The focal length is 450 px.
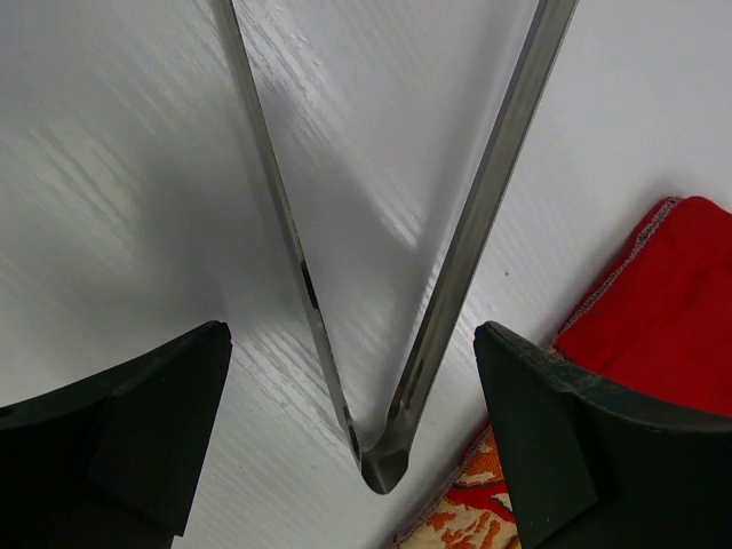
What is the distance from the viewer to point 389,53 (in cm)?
14.0

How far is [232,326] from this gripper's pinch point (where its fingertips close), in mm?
43

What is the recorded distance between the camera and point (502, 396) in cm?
12.3

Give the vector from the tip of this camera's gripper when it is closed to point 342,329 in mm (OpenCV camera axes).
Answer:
(-4, 2, 18)

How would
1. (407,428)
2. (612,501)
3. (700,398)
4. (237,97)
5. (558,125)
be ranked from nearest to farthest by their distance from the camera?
1. (612,501)
2. (237,97)
3. (558,125)
4. (407,428)
5. (700,398)

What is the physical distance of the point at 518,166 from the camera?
164mm

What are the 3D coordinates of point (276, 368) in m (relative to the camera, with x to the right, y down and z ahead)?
(-0.035, 0.033, 0.167)

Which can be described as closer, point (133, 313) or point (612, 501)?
point (612, 501)

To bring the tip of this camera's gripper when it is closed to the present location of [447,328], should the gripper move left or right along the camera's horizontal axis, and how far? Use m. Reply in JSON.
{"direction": "right", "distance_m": 0.037}

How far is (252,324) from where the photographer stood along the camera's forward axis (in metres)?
0.159

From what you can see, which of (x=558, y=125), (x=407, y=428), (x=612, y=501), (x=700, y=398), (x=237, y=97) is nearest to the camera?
(x=612, y=501)

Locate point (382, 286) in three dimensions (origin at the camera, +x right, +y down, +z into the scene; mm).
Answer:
(5, 2, 166)

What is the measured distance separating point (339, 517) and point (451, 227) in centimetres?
13.6

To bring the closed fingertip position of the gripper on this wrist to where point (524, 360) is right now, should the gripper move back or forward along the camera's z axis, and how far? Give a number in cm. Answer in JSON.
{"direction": "back", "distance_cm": 4.4}

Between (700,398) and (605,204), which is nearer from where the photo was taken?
(605,204)

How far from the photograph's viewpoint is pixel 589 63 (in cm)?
15.8

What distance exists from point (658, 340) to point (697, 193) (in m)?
0.064

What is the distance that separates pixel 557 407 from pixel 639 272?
120 mm

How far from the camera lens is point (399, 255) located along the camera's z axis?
0.164m

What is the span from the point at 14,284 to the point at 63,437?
92 mm

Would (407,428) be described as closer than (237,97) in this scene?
No

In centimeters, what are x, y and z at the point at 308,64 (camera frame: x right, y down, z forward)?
(-1.9, -6.6, 13.6)

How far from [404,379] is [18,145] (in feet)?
0.487

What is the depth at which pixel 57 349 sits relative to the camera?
0.475 feet

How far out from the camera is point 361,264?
0.161 m

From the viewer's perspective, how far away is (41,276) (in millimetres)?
137

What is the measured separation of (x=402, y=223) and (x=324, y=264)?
3.1cm
